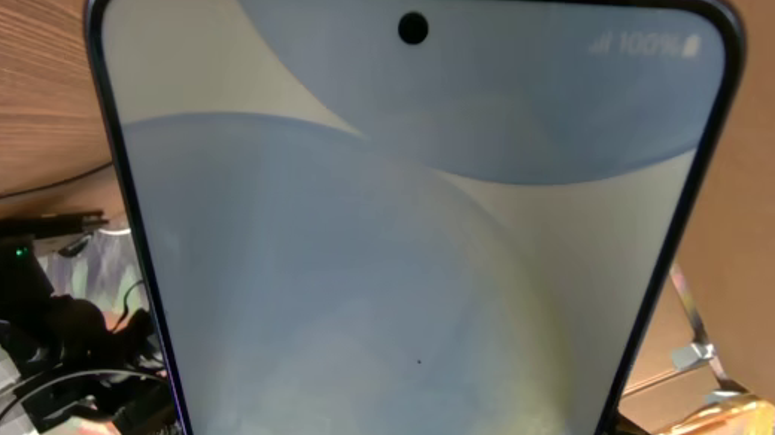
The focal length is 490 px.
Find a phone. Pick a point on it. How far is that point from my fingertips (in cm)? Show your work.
Where the fingertips would meet: at (394, 429), depth ≈ 9.5 cm
Phone: at (413, 158), depth ≈ 6.6 cm
Ahead = object depth - fingertip depth = 6.6 - 9.5 = -2.9 cm
Right of the fingertips ≈ 0.3 cm
Down from the fingertips ≈ -4.7 cm
Total distance = sqrt(ahead^2 + right^2 + down^2) = sqrt((-2.9)^2 + 0.3^2 + (-4.7)^2) = 5.5 cm
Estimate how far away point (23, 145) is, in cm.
37.5
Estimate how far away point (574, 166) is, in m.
0.066
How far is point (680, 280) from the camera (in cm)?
95.6
